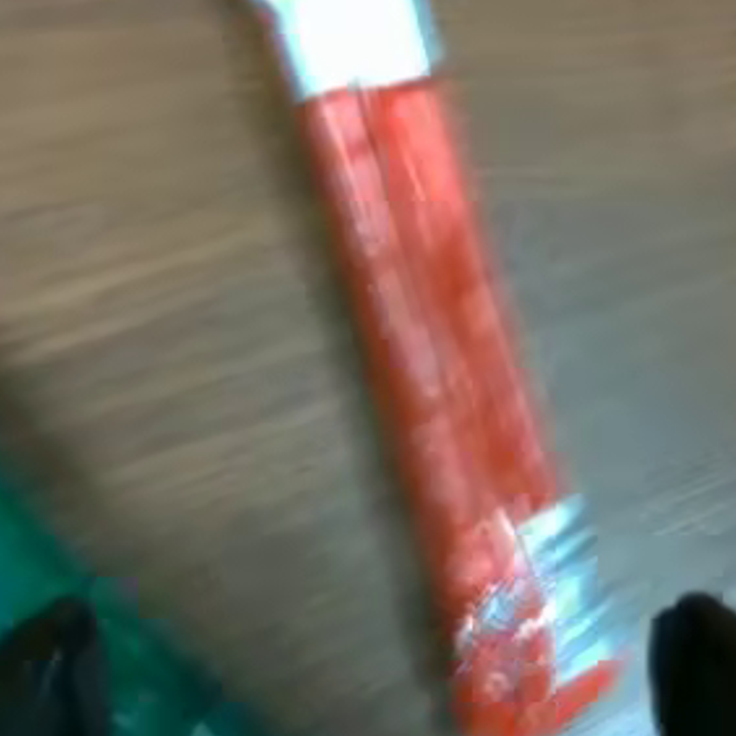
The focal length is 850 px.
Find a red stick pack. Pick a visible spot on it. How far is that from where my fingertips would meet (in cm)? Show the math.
Where the fingertips would meet: at (382, 638), depth: about 9.5 cm
Red stick pack: at (429, 337), depth: about 15.1 cm
Forward = object depth - fingertip depth = 15.1 - 9.5 = 5.6 cm
Right of the fingertips: about 0.8 cm
Down from the fingertips: about -3.4 cm
Distance = sqrt(forward^2 + right^2 + down^2) = sqrt(5.6^2 + 0.8^2 + (-3.4)^2) = 6.6 cm
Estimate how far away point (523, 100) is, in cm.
17.9
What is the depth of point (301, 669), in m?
0.144
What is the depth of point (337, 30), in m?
0.151
